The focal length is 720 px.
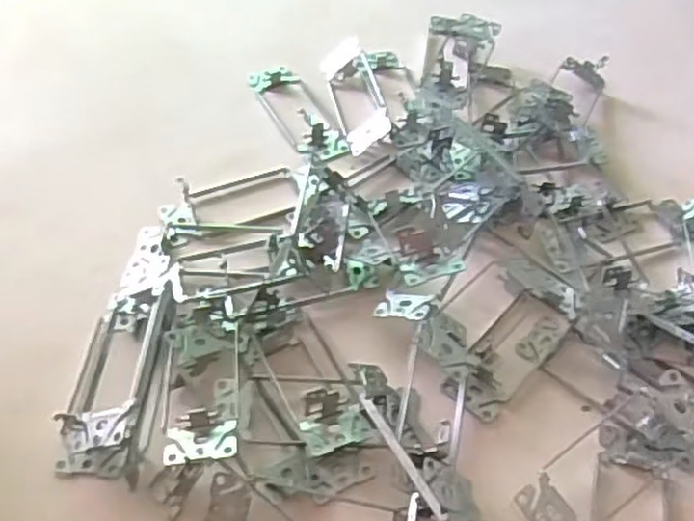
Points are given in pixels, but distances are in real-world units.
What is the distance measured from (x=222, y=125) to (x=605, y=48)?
314 millimetres

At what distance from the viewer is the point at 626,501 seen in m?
0.351

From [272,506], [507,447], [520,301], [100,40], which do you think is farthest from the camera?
[100,40]

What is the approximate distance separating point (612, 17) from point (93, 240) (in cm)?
45.3

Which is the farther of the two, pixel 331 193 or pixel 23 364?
pixel 331 193

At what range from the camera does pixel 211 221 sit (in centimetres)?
45.7

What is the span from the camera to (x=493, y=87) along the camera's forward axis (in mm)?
538

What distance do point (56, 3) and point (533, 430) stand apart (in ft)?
1.667

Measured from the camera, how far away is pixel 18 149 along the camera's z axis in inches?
19.60

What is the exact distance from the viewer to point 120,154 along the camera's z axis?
0.497 meters

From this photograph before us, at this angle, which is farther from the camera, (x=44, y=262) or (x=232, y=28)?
(x=232, y=28)

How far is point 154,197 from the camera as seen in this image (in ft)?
1.546

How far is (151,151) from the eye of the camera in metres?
0.499

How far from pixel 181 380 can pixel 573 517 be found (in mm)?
204

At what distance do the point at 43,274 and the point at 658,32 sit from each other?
0.509 meters

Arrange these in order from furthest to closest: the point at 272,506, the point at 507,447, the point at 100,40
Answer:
1. the point at 100,40
2. the point at 507,447
3. the point at 272,506

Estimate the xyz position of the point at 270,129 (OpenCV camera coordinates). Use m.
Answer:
(-0.054, -0.092, 0.506)

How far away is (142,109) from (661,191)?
1.209 feet

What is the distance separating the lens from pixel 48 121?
51.6cm

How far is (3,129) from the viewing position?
1.667ft

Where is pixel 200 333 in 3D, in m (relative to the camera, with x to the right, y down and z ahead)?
(-0.078, 0.039, 0.387)

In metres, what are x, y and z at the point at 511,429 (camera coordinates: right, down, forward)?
(0.086, 0.088, 0.375)

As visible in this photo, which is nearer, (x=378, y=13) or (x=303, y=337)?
(x=303, y=337)
